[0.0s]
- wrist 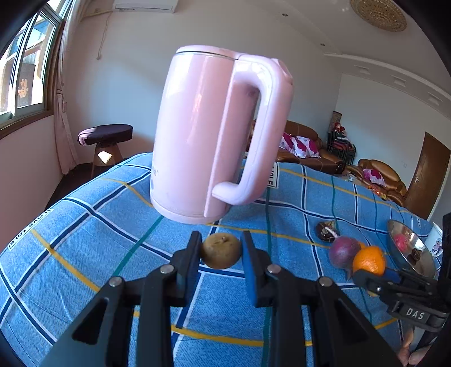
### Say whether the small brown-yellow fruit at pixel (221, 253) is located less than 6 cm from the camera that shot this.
No.

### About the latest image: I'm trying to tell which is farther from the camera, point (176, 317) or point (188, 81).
Point (188, 81).

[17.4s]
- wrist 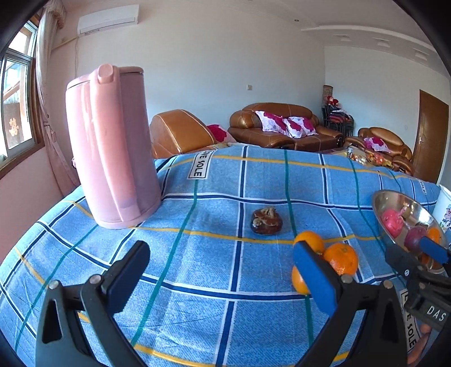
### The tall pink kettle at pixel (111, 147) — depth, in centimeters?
Approx. 13.2 cm.

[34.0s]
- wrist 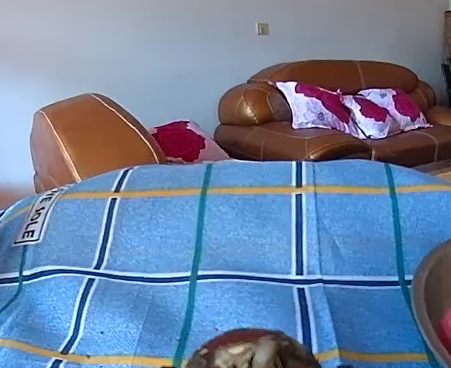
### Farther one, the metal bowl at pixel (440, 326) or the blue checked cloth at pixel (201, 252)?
The blue checked cloth.

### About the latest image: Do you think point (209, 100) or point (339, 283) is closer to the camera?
Point (339, 283).

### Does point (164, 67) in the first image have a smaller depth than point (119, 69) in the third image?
Yes.

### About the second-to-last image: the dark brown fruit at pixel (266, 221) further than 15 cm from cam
Yes.

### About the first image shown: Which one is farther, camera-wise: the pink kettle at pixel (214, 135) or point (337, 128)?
Point (337, 128).

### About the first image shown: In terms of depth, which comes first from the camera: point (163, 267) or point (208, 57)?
Point (163, 267).

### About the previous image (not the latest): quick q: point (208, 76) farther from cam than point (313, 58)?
No.

